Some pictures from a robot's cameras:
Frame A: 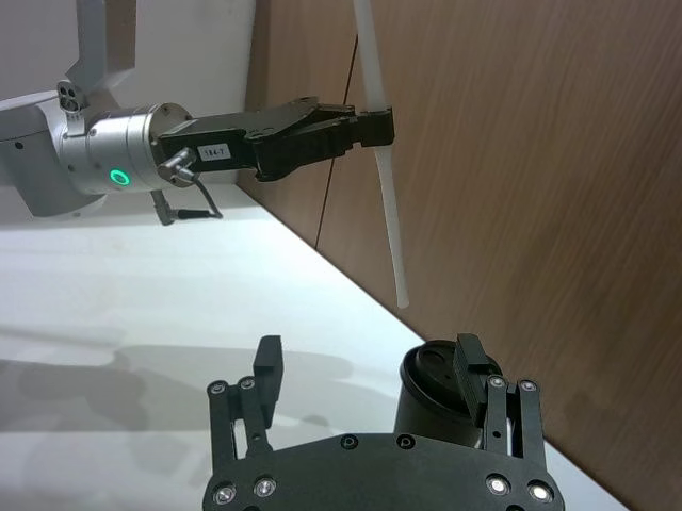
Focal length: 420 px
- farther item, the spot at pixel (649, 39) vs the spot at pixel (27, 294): spot at pixel (27, 294)
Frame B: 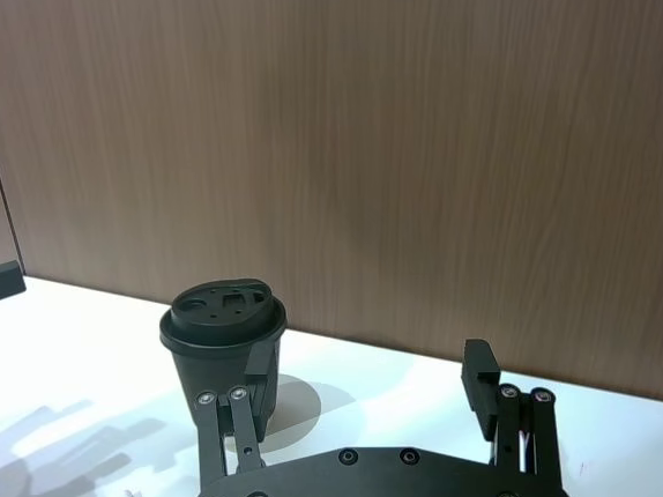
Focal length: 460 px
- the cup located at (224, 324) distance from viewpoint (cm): 29.9
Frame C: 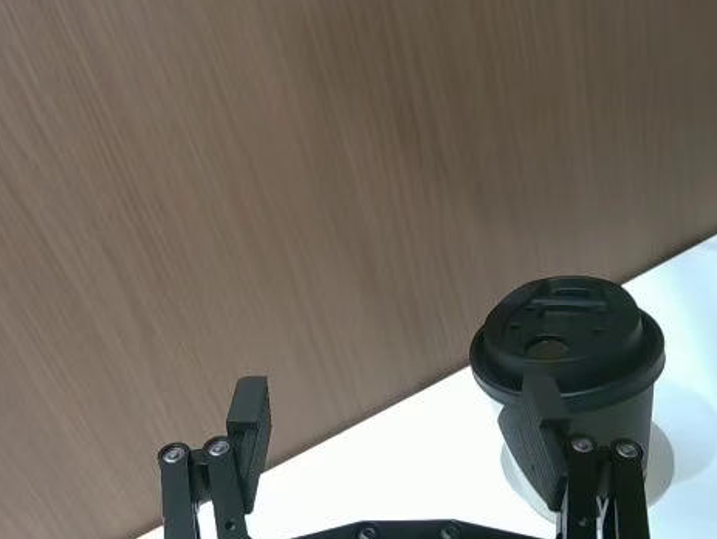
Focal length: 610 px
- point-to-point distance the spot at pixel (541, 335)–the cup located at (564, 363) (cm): 2.4
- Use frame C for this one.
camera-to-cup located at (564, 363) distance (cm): 26.0
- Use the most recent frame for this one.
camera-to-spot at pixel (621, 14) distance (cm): 42.7
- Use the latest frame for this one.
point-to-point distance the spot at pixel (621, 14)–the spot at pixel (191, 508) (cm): 43.2
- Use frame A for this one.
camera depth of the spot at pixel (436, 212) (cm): 53.8
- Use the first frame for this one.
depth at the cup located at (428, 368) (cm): 34.0
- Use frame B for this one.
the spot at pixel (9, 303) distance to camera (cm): 56.4
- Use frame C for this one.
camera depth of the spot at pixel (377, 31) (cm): 36.1
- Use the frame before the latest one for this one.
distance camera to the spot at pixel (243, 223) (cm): 47.7
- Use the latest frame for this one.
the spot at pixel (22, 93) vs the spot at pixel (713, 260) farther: spot at pixel (713, 260)
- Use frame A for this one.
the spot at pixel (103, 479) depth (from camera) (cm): 31.5
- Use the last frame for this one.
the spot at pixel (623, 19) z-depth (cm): 42.9
